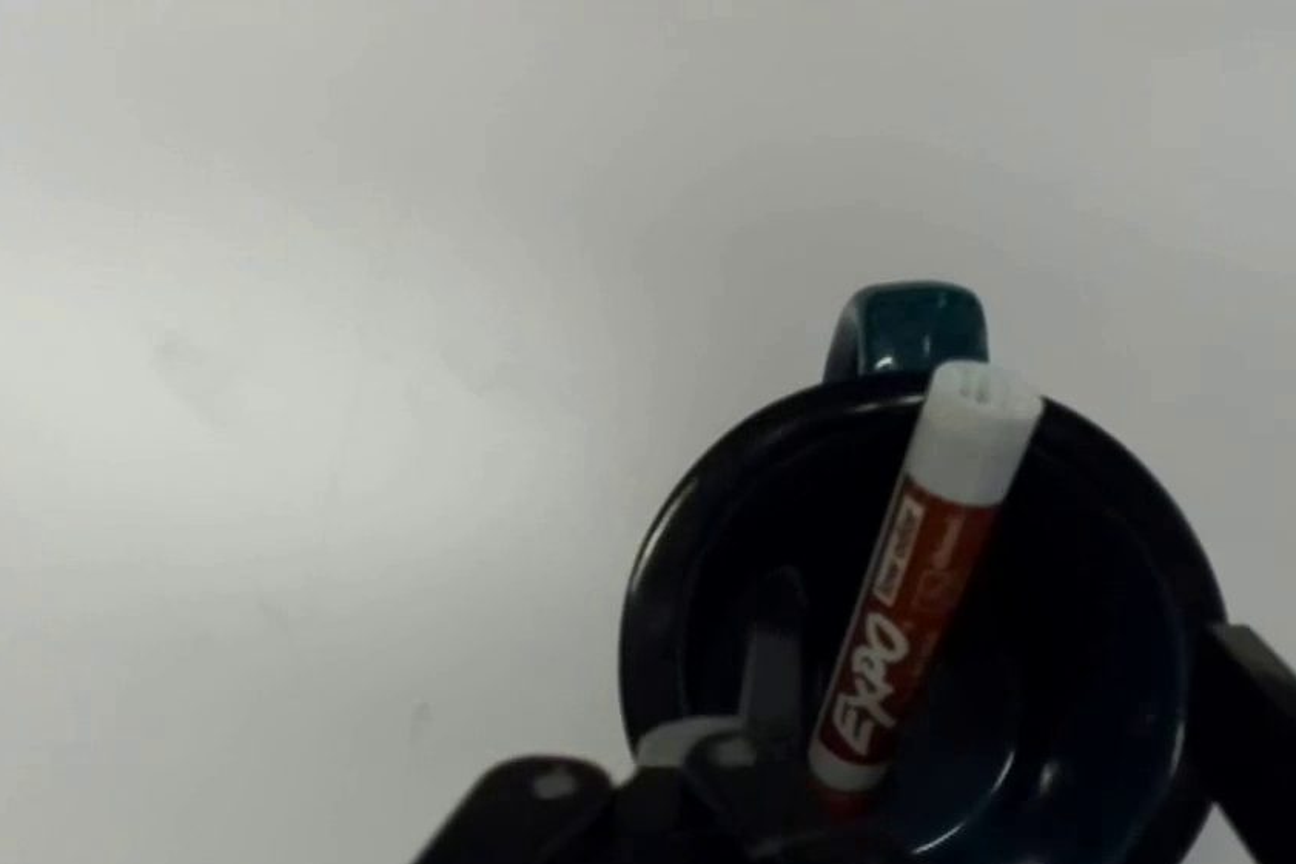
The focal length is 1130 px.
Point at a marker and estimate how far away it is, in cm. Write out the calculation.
Pixel: (902, 593)
Edges: (867, 570), (959, 601)
Span in the image = sqrt((959 - 867)^2 + (601 - 570)^2) = 97 px
Real span: about 1.7 cm
Depth = focal length * real span / span in the image = 1130 * 1.7 / 97 = 19.8 cm
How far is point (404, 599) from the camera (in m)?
0.27
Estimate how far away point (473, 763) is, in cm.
26.6
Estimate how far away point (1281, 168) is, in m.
0.32
